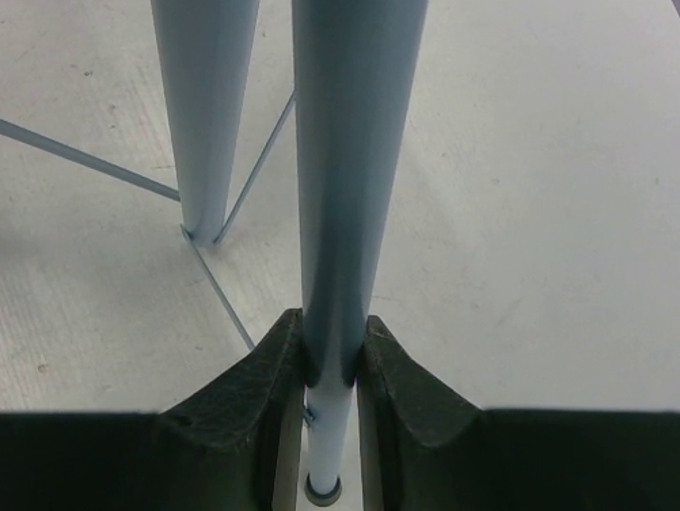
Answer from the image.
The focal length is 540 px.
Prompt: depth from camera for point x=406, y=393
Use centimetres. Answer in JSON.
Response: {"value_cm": 8.8}

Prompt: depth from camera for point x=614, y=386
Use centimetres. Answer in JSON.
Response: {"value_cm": 34.6}

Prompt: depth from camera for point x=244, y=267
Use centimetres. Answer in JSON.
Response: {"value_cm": 30.3}

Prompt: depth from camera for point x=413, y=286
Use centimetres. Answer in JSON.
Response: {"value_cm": 32.4}

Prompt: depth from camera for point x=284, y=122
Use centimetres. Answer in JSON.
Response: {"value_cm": 32.3}

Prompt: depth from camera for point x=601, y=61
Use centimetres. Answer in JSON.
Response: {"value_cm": 38.7}

